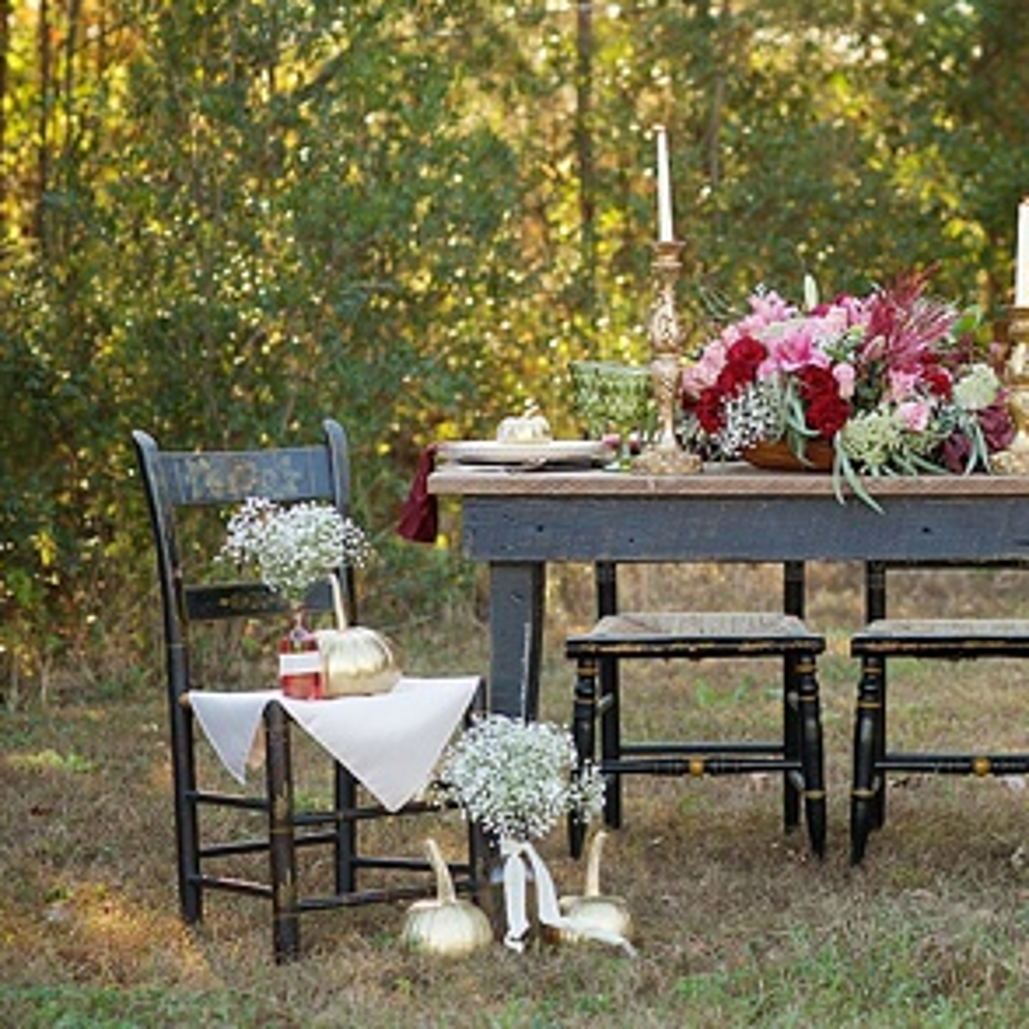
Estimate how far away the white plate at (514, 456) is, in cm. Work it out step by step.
Edge pixels: (437, 454), (612, 454)
Real size ≈ 36.1 cm
Size in pixels = 612 − 437 = 175 px
Focal length ≈ 2700 px
Distance from the camera = focal length × real size / size in pixels = 2700 × 36.1 / 175 = 557.0 cm
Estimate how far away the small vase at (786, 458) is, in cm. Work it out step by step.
Edge pixels: (740, 456), (835, 456)
Real size ≈ 18.3 cm
Size in pixels = 835 − 740 = 95 px
Distance from the camera = focal length × real size / size in pixels = 2700 × 18.3 / 95 = 520.1 cm
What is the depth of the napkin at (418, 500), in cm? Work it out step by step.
Edge pixels: (425, 446), (425, 544)
Real size ≈ 20.5 cm
Size in pixels = 544 − 446 = 98 px
Distance from the camera = focal length × real size / size in pixels = 2700 × 20.5 / 98 = 564.8 cm
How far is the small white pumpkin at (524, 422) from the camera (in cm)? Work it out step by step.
Edge pixels: (496, 429), (551, 429)
Real size ≈ 11.5 cm
Size in pixels = 551 − 496 = 55 px
Distance from the camera = focal length × real size / size in pixels = 2700 × 11.5 / 55 = 564.5 cm
